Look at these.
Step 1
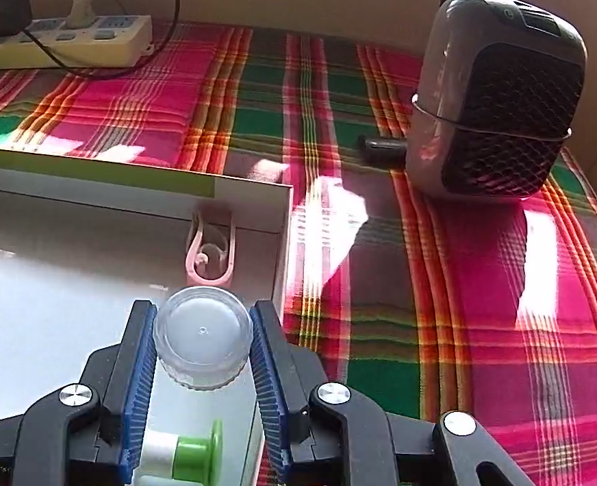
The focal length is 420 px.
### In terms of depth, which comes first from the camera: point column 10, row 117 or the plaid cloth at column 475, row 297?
plaid cloth at column 475, row 297

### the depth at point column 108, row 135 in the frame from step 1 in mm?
262

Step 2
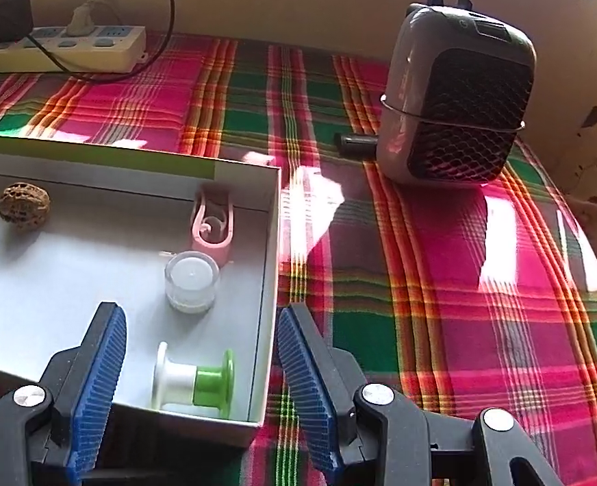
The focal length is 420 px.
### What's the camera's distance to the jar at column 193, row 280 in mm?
195

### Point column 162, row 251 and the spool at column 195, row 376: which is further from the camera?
point column 162, row 251

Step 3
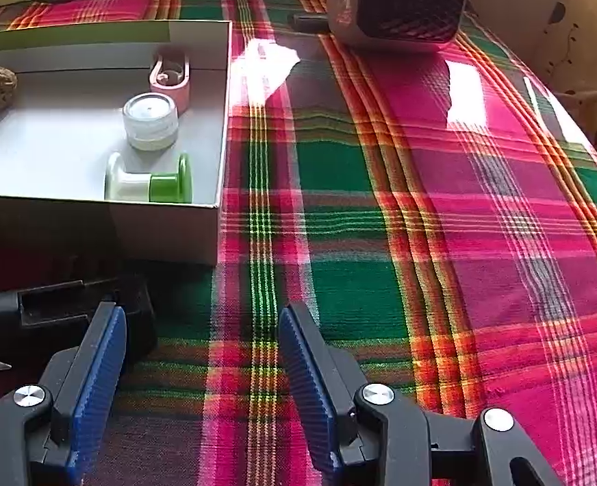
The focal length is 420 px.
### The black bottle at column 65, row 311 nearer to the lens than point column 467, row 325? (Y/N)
Y

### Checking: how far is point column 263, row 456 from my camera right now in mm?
124

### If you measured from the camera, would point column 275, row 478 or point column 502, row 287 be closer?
point column 275, row 478

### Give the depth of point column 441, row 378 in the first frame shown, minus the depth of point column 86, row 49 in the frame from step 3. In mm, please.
-28

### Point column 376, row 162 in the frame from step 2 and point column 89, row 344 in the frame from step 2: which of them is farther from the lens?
point column 376, row 162 in the frame from step 2

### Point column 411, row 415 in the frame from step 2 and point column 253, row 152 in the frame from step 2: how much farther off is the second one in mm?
222

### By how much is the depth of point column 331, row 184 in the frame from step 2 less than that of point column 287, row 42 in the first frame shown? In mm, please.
105

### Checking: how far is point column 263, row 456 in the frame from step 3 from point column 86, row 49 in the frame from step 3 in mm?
243

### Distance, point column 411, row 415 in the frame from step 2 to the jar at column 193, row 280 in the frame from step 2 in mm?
139

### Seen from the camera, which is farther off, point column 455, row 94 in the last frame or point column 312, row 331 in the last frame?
point column 455, row 94 in the last frame

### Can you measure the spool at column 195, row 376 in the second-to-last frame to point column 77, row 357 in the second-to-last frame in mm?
78

